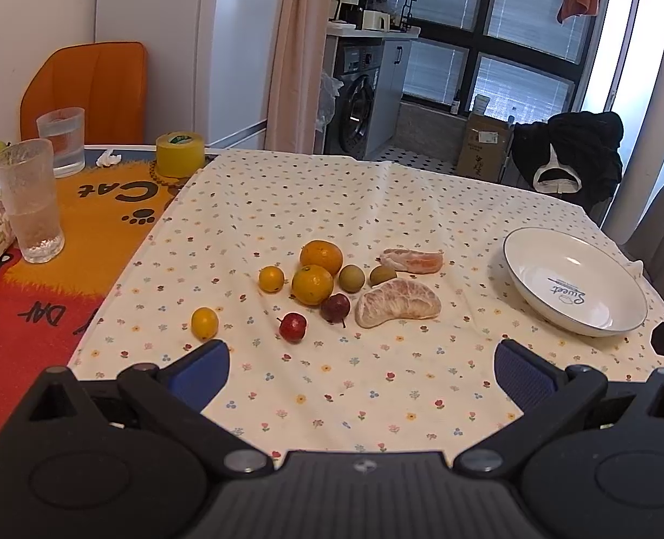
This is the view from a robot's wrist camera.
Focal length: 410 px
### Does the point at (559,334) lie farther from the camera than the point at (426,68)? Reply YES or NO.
NO

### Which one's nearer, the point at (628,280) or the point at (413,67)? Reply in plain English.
That's the point at (628,280).

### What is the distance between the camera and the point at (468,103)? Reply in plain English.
I'd say 105.4 in.

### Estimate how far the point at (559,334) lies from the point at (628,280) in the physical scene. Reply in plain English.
It comes to 6.6 in.

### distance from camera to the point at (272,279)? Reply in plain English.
Estimated at 15.4 in.

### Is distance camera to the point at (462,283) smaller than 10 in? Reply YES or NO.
NO

